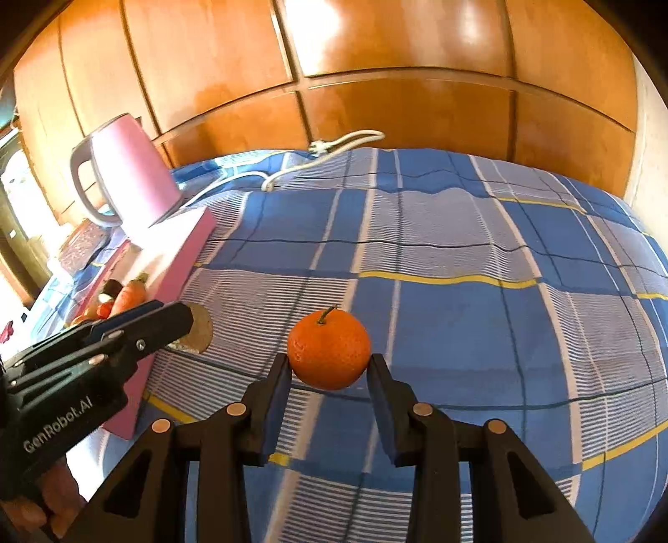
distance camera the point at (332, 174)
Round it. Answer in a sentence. The z-distance from the camera to the point at (332, 174) is 36 centimetres.
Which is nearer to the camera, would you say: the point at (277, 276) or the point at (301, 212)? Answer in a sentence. Looking at the point at (277, 276) and the point at (301, 212), what sits nearer the lens is the point at (277, 276).
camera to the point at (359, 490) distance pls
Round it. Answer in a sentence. From where the picture was taken, the point at (359, 490) is about 10 centimetres away.
